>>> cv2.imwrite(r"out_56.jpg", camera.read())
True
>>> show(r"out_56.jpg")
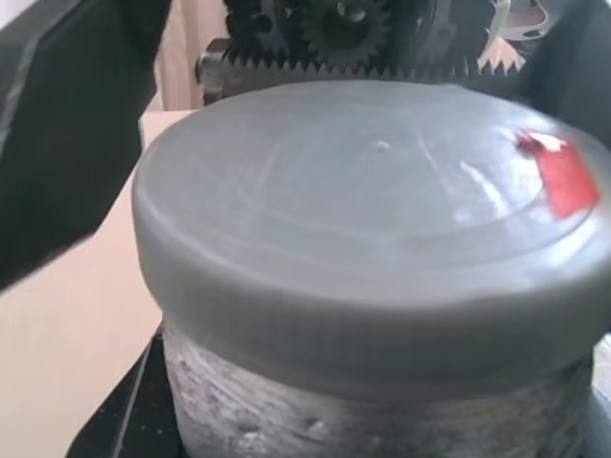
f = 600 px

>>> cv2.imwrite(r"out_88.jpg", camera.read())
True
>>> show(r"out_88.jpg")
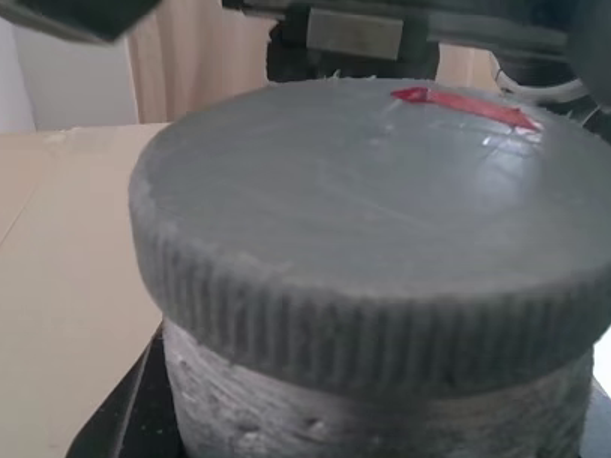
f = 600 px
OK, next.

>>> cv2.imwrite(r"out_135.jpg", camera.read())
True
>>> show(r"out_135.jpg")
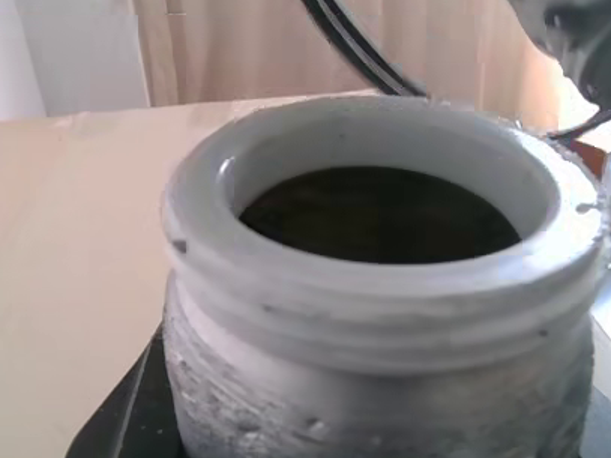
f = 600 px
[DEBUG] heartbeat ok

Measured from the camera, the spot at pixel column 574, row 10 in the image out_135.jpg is 24.1 cm away.
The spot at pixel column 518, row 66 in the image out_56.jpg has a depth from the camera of 10.1 cm.
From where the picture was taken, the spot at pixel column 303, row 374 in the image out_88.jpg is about 5.1 cm away.
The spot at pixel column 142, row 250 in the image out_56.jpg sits 5.4 cm from the camera.
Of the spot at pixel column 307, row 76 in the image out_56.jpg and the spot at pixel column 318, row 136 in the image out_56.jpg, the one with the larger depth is the spot at pixel column 307, row 76 in the image out_56.jpg.
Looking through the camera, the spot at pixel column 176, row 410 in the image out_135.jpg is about 6.2 cm away.
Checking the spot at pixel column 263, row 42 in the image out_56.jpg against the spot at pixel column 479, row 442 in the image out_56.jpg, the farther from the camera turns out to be the spot at pixel column 263, row 42 in the image out_56.jpg.
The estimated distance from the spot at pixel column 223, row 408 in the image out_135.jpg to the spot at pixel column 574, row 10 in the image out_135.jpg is 24.0 cm.
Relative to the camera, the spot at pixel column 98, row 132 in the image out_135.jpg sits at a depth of 66.8 cm.
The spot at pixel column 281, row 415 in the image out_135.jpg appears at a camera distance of 5.3 cm.
